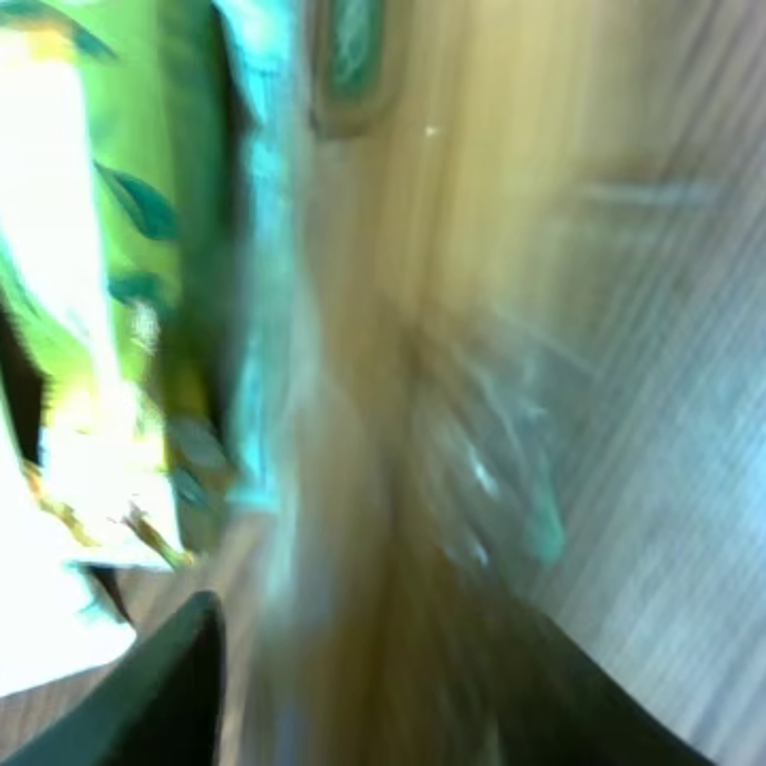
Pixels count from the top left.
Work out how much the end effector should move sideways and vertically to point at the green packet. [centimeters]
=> left by 5.2 centimeters, then up by 6.8 centimeters
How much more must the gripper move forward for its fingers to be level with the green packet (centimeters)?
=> approx. 6.8 centimeters
